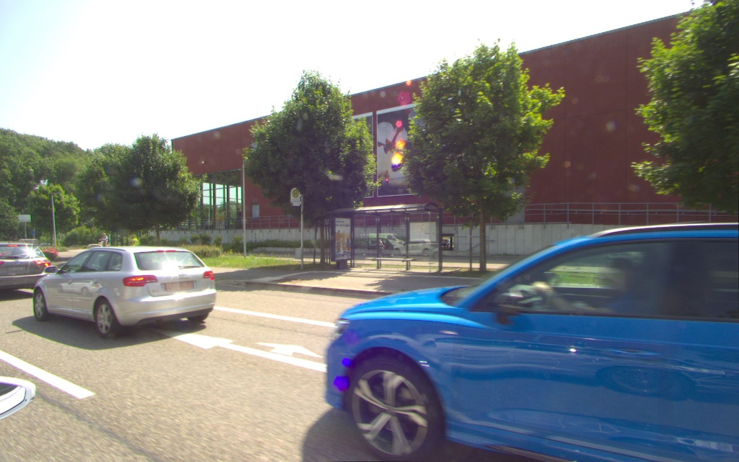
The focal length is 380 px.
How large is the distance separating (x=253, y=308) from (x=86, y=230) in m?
82.7

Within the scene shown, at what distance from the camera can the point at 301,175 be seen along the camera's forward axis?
1596 cm

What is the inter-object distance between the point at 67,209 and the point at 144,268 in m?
53.0

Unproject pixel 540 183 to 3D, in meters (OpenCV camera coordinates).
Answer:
(10.41, -3.20, 23.07)

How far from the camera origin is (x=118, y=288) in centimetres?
586

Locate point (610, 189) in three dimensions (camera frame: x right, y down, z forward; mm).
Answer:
(13447, -2628, 21137)

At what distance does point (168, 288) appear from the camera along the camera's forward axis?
6208mm

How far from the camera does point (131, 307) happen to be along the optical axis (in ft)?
18.9

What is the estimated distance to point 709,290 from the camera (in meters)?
1.83

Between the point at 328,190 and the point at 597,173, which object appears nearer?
the point at 328,190

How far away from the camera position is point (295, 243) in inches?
1203

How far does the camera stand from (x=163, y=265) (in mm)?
6664

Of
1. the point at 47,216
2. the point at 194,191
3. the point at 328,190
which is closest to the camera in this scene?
the point at 328,190

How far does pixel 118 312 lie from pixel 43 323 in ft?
7.84

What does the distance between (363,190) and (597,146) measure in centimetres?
1404

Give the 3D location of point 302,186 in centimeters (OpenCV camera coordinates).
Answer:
(-293, -214, 1637)

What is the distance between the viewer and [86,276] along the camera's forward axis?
6.36 meters

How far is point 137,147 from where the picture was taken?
81.1 ft

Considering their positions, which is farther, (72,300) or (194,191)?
(194,191)

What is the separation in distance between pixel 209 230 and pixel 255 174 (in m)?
23.8

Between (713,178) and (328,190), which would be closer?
(713,178)

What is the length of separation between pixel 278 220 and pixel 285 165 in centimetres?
1995

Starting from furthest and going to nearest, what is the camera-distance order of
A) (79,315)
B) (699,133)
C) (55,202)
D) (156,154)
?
(55,202) > (156,154) > (699,133) > (79,315)
